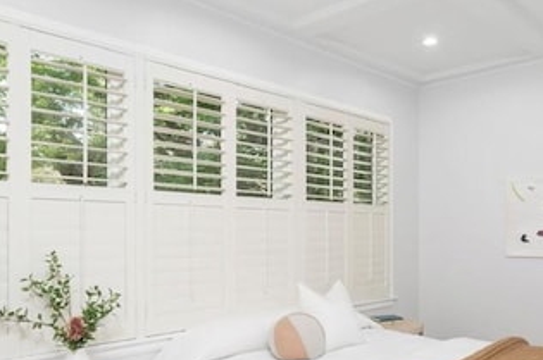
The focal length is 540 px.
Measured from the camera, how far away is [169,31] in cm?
331

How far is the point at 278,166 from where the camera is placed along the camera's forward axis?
3795 millimetres

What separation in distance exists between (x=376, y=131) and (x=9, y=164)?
2.84 metres

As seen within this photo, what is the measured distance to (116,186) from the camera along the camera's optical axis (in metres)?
2.99

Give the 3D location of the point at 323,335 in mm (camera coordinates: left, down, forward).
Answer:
(-292, 863, 2920)

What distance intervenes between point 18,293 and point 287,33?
239 centimetres

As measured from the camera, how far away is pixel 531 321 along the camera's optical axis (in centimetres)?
402

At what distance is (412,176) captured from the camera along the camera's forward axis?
4901 mm

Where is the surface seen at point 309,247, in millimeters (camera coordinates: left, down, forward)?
(-291, 500, 3938)

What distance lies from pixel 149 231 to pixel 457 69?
302 cm

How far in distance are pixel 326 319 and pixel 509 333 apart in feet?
6.51

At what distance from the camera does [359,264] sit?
4305mm

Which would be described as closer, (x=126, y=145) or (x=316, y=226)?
(x=126, y=145)

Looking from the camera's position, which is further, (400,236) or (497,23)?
(400,236)

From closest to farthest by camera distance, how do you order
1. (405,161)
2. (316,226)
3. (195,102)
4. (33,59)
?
1. (33,59)
2. (195,102)
3. (316,226)
4. (405,161)

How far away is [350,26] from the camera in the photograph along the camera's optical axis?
3811 millimetres

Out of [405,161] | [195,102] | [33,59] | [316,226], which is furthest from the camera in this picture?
[405,161]

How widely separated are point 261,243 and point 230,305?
467 millimetres

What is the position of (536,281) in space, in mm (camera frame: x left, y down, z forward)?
(-2125, 811, 4025)

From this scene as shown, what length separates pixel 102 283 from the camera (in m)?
2.88

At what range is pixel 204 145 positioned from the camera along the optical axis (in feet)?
11.1

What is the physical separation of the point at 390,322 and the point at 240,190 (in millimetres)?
1621

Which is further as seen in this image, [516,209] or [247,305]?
[516,209]
